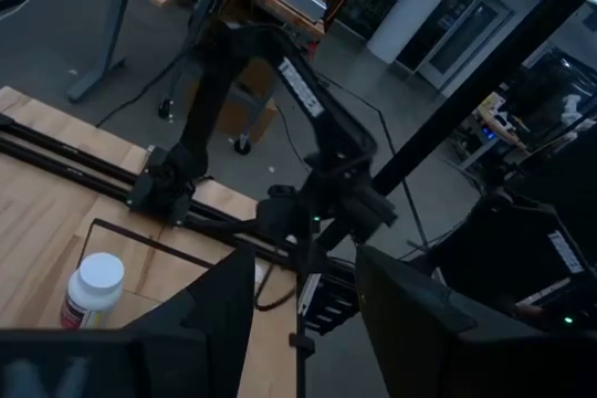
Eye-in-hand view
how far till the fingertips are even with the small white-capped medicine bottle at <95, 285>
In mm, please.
270 millimetres
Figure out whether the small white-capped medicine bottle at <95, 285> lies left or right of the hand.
Left
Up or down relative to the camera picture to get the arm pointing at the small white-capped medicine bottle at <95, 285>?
Down
